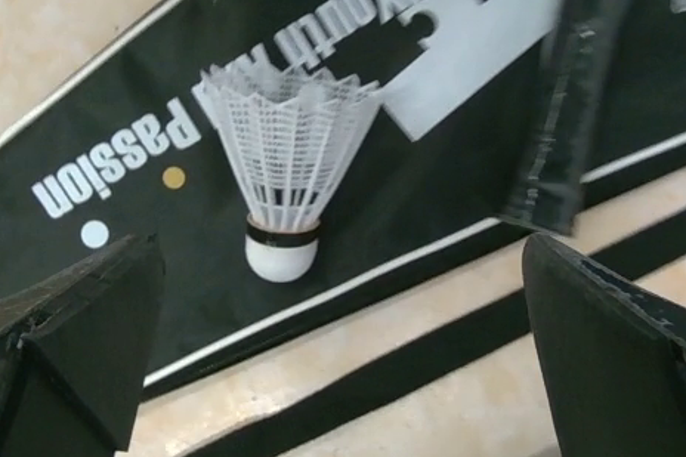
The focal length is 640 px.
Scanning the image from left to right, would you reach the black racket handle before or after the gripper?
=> After.
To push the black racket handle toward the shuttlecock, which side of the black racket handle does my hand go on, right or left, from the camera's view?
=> Right.
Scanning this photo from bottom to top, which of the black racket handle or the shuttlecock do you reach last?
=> The black racket handle.
